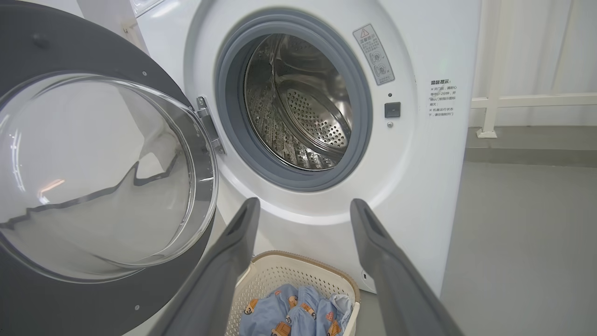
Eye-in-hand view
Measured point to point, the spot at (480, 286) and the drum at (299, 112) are 73.6 cm apart.
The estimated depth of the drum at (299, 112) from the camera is 82.5 cm.
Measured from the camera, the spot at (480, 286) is 54.9 cm away.
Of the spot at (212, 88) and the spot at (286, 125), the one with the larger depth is the spot at (286, 125).
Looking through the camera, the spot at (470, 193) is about 85.4 cm away.
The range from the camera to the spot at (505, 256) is 60.0 cm.
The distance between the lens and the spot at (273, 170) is 55.9 cm.
